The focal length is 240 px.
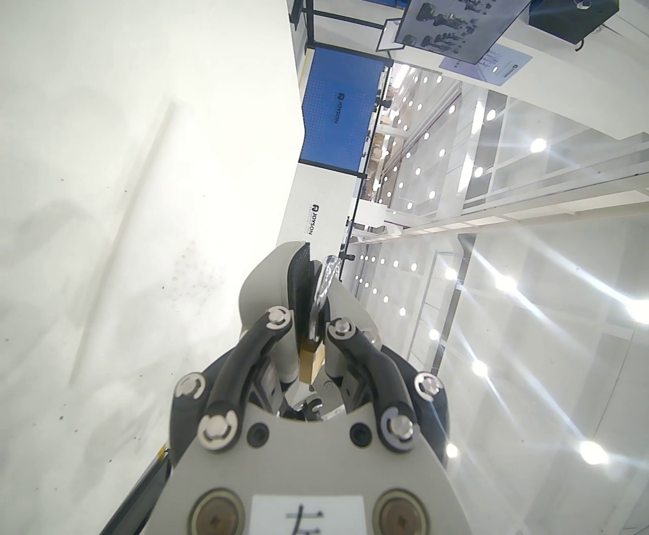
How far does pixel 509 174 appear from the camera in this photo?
5035 mm

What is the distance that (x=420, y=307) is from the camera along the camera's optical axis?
22.219 feet

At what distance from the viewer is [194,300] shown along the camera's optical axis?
27.2 cm

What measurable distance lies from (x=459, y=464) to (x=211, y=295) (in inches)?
320.07

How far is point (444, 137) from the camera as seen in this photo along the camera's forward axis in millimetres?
6107

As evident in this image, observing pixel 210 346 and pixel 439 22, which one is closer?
pixel 210 346

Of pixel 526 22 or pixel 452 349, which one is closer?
pixel 526 22

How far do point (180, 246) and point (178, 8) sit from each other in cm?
16.4

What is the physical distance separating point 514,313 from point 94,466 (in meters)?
6.936

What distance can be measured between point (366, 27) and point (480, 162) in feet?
14.409

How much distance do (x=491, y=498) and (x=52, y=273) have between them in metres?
8.507

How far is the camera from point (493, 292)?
5.586m

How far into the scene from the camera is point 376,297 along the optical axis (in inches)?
315.87

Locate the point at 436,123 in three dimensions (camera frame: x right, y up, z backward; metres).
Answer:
(3.225, 3.824, -6.259)

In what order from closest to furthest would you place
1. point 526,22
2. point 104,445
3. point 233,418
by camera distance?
point 233,418, point 104,445, point 526,22

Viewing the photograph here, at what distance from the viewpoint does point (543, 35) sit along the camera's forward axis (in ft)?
7.162

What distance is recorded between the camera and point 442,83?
573.8cm

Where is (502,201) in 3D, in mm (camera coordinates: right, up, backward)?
(4233, 1507, -5316)

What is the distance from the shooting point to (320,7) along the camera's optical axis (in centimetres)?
236.9

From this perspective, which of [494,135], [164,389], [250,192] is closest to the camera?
[164,389]

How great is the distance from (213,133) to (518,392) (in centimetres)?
724.7

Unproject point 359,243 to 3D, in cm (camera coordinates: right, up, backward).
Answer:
(145.0, 78.2, -791.1)

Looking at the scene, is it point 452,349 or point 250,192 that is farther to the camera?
point 452,349
